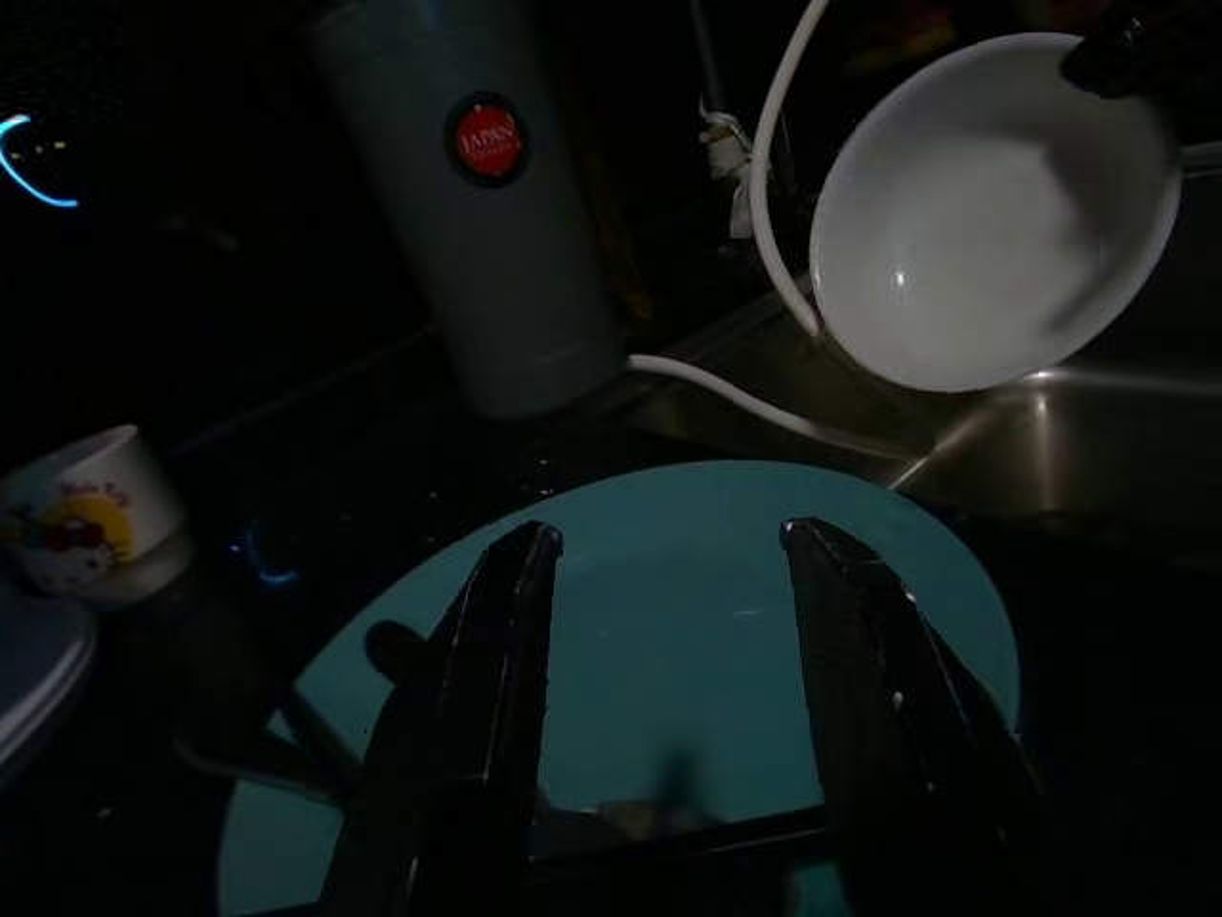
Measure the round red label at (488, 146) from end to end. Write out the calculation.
Actual size ≈ 3.8 cm
Opposite edges: (488, 104), (488, 178)
Size in the image = 178 - 104 = 74 px
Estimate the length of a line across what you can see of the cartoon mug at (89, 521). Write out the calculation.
Actual size ≈ 9.0 cm
Opposite edges: (55, 452), (129, 600)
Size in the image = sqrt((129 - 55)^2 + (600 - 452)^2) = 165 px
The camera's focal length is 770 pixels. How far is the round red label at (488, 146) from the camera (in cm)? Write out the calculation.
Distance from the camera = focal length * actual size / size in the image = 770 * 3.8 / 74 = 39.5 cm
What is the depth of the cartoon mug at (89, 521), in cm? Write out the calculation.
Distance from the camera = focal length * actual size / size in the image = 770 * 9.0 / 165 = 42.0 cm
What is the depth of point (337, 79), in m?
0.407
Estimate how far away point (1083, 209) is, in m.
0.318
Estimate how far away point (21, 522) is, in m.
0.376
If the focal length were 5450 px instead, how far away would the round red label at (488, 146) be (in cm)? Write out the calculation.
Distance from the camera = focal length * actual size / size in the image = 5450 * 3.8 / 74 = 279.9 cm
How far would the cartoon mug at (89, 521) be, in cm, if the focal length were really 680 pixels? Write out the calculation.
Distance from the camera = focal length * actual size / size in the image = 680 * 9.0 / 165 = 37.1 cm
